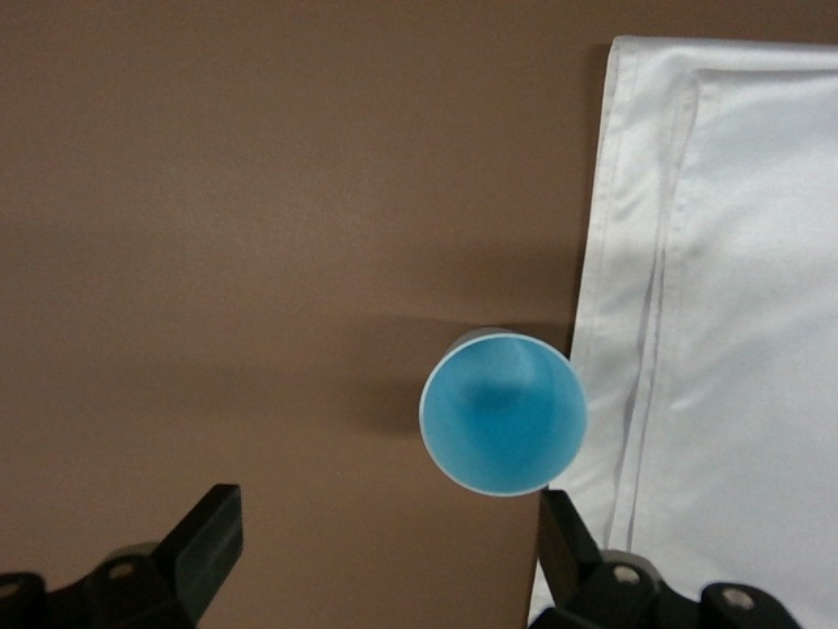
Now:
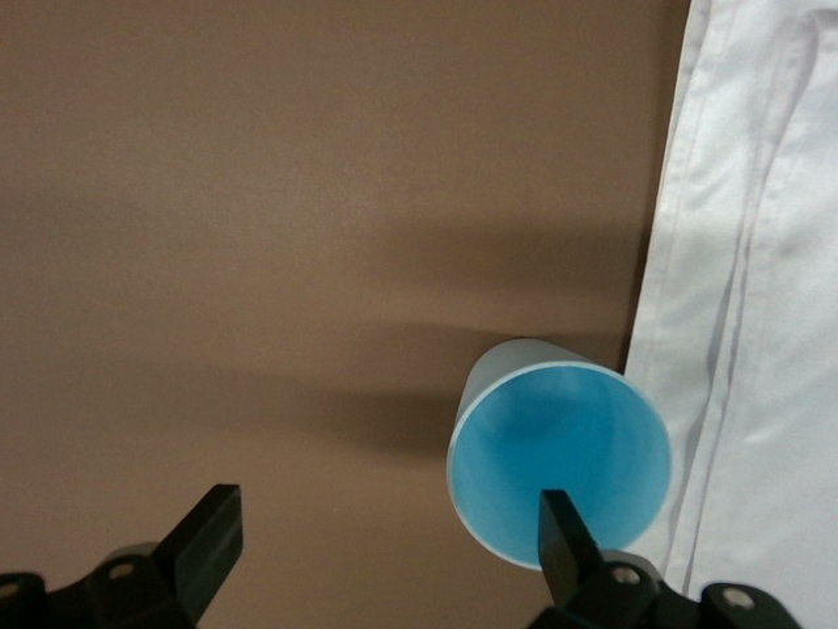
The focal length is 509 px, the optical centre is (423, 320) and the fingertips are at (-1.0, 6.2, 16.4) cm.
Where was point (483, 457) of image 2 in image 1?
[455, 421]
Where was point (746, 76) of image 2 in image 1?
[653, 117]
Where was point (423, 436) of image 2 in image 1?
[409, 410]
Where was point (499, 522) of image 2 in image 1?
[469, 466]
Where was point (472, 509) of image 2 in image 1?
[443, 452]
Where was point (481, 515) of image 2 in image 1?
[451, 458]
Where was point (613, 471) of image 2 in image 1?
[554, 426]
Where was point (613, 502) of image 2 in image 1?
[552, 447]
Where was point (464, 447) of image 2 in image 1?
[438, 412]
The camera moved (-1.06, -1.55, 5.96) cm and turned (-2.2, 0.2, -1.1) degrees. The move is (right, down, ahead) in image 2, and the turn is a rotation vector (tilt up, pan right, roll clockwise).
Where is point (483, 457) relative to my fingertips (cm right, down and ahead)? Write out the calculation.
In image 1: (455, 421)
Lens distortion: small
Corrected for the turn = (455, 421) rotated by (2.2, -0.2, 1.1) degrees = (451, 401)
Parallax in y = 401 - 457 = -56 px
Pixels from centre = 401 - 320 = 81 px
Depth = (focal length * move down - pixels from centre * move ahead) / parallax = (509 * (-1.55) - 81 * 5.96) / (-56) = (-788.95 - 482.76) / (-56) = -1271.71 / (-56) = 22.7 cm
Right of the camera = (x - centre x) * depth / focal length = (483 - 423) * 22.7 / 509 = 2.7 cm
Down from the camera = (y - centre y) * depth / focal length = (457 - 320) * 22.7 / 509 = 6.1 cm
From the fingertips = (right, down, depth) - fingertips = (2.7, 6.1, 22.7) - (-1.0, 6.2, 16.4) = (3.7, -0.1, 6.3) cm
Between the fingers? no
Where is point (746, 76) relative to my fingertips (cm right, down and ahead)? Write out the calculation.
In image 1: (653, 117)
Lens distortion: small
Corrected for the turn = (653, 117) rotated by (2.2, -0.2, 1.1) degrees = (659, 99)
Parallax in x = 659 - 746 = -87 px
Pixels from centre = 659 - 423 = 236 px
Depth = (focal length * move right - pixels from centre * move ahead) / parallax = (509 * (-1.06) - 236 * 5.96) / (-87) = (-539.54 - 1406.56) / (-87) = -1946.1 / (-87) = 22.4 cm
Right of the camera ~ 14.4 cm
Down from the camera ~ -10.8 cm
From the fingertips = (right, down, depth) - fingertips = (14.4, -10.8, 22.4) - (-1.0, 6.2, 16.4) = (15.4, -17.0, 6.0) cm
Between the fingers? no
